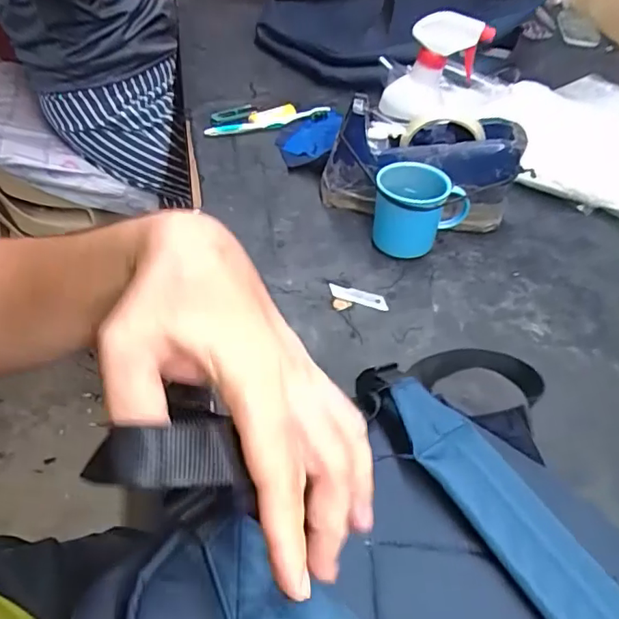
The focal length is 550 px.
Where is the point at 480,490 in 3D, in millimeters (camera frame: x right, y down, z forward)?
(108, 114, 355)

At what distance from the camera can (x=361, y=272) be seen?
1.924ft

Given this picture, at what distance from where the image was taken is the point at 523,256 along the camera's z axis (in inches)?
24.67

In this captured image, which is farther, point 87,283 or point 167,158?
point 167,158

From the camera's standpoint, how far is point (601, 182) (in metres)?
0.691

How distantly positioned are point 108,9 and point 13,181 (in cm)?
36.2

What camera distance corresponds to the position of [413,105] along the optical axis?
2.045 ft

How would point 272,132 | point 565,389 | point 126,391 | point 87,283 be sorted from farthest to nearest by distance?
point 272,132, point 565,389, point 87,283, point 126,391

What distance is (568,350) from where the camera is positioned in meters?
0.548

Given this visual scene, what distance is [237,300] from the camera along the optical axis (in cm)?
25.5

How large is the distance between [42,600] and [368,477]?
316 mm

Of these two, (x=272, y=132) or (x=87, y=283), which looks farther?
(x=272, y=132)

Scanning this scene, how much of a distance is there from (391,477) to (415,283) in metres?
0.266

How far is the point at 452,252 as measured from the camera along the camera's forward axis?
2.030ft

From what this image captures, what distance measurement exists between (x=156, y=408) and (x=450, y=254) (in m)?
0.449

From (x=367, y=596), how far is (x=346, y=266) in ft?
1.085

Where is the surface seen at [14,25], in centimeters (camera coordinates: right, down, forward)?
(-45.5, -43.7, 80.3)

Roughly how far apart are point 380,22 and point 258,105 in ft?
0.872

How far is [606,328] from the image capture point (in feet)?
1.865

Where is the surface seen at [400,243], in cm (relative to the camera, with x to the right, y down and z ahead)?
(9.7, -7.1, 58.8)

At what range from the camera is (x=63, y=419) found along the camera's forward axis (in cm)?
131.4

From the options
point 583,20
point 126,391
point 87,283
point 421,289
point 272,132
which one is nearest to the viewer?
point 126,391

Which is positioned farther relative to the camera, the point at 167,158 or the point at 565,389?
the point at 167,158
